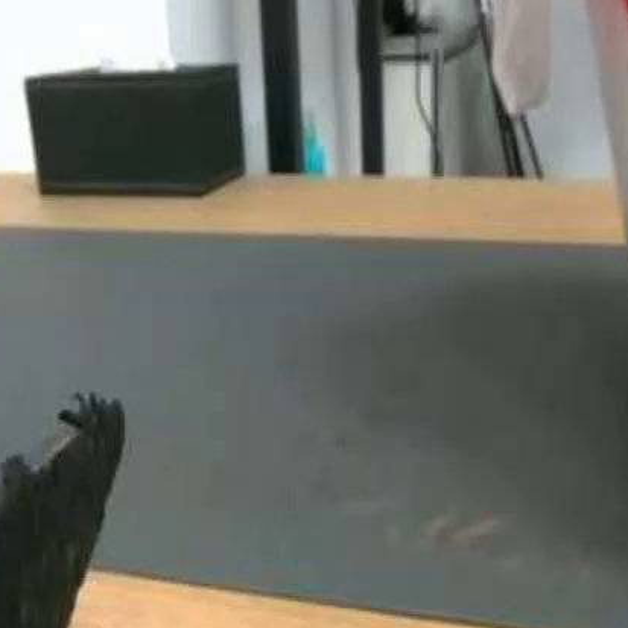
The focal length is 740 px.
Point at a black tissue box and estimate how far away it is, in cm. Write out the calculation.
Pixel: (110, 131)
Opposite edges: (32, 136), (240, 128)
Apparent size = √((240 − 32)² + (136 − 128)²) = 208 px
Real size ≈ 22.7 cm
Depth = focal length × real size / apparent size = 740 × 22.7 / 208 = 80.8 cm
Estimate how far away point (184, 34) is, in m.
0.928
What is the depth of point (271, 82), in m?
1.010
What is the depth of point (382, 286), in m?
0.534
